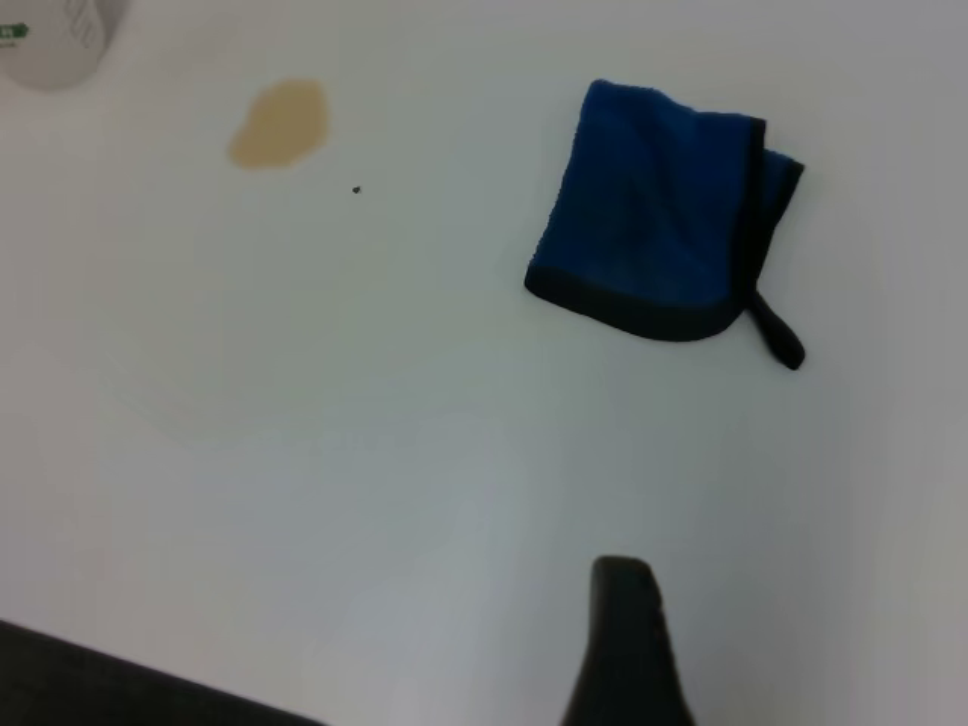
[request] Would the robot find the stain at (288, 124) too wide for its fingers, which open to 0.03 m? Yes or no?
[reply] yes
[request] Work out the camera-relative left/right, up/down and forward/back move that takes the blue rag at (673, 197) to the spot where the stain at (288, 124) is.
[reply] left 0.195 m, up 0.044 m, forward 0.032 m
